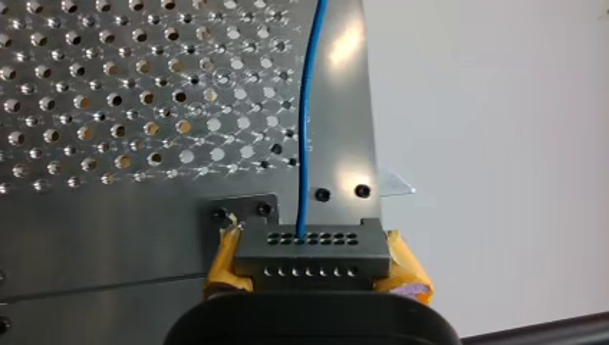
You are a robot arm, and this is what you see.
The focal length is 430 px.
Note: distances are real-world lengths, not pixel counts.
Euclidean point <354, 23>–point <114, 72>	164 millimetres
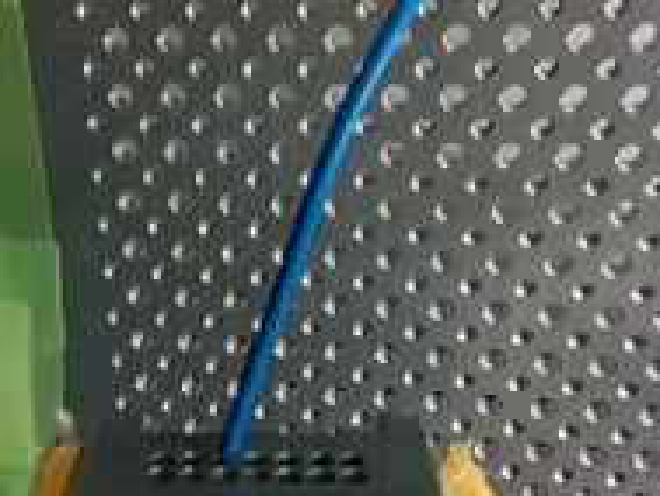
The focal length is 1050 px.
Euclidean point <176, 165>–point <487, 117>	114 millimetres
